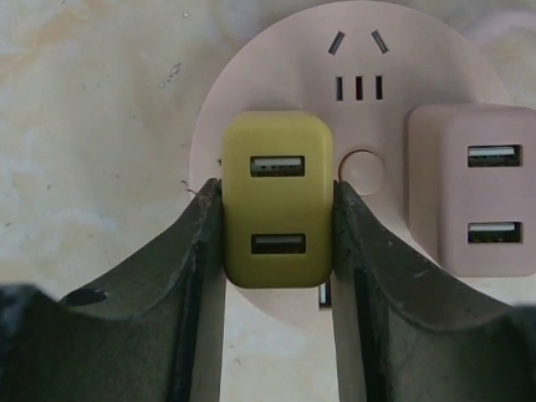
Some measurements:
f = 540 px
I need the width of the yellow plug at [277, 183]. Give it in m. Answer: Maybe 0.025 m.
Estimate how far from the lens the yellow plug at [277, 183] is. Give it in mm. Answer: The depth is 122 mm.
